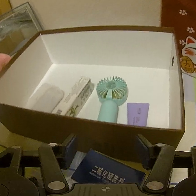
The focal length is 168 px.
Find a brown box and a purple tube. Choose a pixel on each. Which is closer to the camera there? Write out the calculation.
Brown box: at (83, 130), depth ≈ 20.8 cm
Purple tube: at (138, 113), depth ≈ 31.7 cm
Comparison: 20.8 < 31.7
Answer: brown box
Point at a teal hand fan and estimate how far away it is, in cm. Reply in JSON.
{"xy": [110, 94], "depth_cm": 32.4}
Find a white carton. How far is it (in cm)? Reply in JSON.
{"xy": [75, 99], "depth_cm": 32.6}
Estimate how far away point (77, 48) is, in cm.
41.6
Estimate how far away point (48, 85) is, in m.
0.421
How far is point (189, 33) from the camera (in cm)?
30.5
